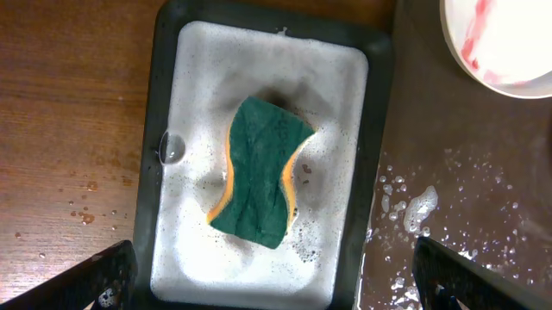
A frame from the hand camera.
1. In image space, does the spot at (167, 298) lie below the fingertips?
yes
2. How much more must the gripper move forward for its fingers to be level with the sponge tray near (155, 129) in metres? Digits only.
0.154
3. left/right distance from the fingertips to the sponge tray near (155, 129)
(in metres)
0.104 left
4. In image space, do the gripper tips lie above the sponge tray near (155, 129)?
no
